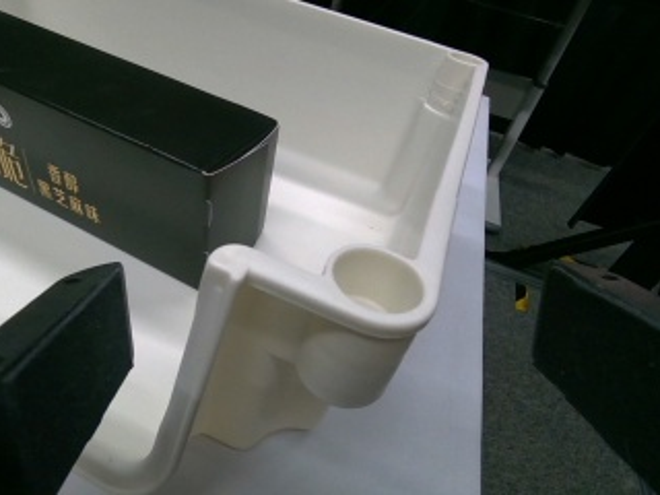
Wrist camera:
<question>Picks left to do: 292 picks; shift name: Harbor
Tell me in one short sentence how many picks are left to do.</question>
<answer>There are 292 picks left to do.</answer>
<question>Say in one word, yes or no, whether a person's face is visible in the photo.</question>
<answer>No</answer>
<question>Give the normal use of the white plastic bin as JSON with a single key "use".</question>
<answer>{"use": "holding and storing items"}</answer>
<question>Does the point at (496,388) lie farther from the camera than the box @ (64,135)? Yes or no?</question>
<answer>Yes</answer>
<question>Assess if the point at (405,413) is at a larger distance from the camera than the point at (205,83). Yes or no?</question>
<answer>No</answer>
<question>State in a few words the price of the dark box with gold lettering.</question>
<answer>Can't tell from the photo.</answer>
